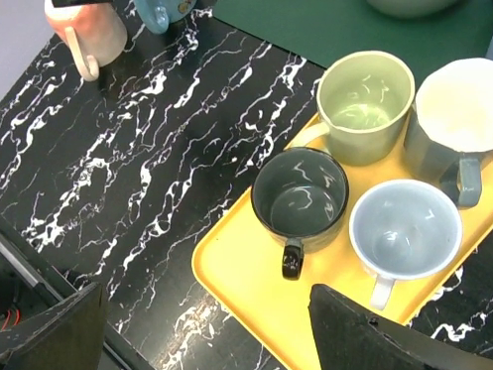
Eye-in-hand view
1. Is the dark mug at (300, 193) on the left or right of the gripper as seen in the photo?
right
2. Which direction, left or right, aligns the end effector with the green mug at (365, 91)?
right
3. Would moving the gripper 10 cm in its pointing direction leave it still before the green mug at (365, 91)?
yes
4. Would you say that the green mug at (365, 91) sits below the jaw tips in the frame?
no
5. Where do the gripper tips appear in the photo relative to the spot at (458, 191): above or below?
below
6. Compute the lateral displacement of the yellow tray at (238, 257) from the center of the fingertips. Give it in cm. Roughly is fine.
right: 3
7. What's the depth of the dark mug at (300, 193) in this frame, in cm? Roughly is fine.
44
